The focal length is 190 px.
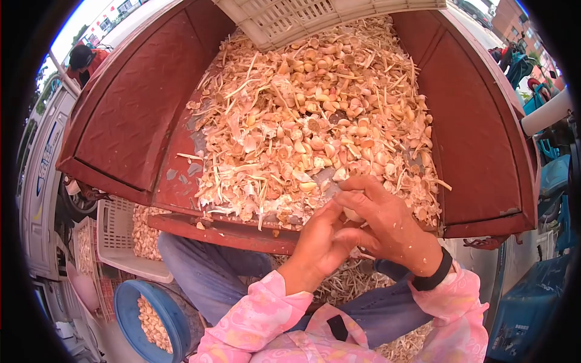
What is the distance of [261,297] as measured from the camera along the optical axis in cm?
20.0

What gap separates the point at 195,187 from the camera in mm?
311

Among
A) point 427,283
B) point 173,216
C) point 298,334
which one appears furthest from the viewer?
point 173,216

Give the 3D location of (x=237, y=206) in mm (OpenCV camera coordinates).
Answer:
(-102, 33, 294)

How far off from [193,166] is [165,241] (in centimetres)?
18.6

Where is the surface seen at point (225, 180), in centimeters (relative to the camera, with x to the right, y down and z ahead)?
(-12.4, -1.0, 29.8)

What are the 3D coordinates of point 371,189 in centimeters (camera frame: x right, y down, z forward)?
(8.3, 0.3, 20.3)

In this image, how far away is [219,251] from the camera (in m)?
0.430

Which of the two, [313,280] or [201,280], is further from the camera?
[201,280]

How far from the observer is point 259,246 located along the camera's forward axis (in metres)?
0.298

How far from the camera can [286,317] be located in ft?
0.637

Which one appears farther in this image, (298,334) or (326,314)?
(326,314)

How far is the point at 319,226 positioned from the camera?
0.722 feet

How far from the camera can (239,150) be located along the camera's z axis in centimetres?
30.1

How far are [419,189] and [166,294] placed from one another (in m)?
0.716

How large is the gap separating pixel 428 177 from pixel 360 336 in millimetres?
354

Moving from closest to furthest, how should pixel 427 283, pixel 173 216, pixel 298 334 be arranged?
pixel 427 283, pixel 298 334, pixel 173 216

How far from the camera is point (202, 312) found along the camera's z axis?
0.319 metres

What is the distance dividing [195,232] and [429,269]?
0.366 metres

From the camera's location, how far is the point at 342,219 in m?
0.263

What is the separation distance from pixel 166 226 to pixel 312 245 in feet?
0.916

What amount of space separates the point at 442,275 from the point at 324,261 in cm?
16.4
